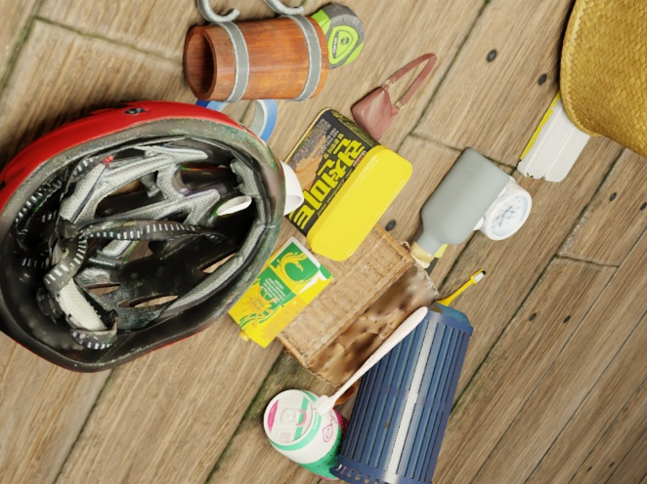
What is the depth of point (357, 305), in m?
1.032
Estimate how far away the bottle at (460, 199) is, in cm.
115.6
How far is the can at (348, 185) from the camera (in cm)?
96.1
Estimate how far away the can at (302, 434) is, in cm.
123.6
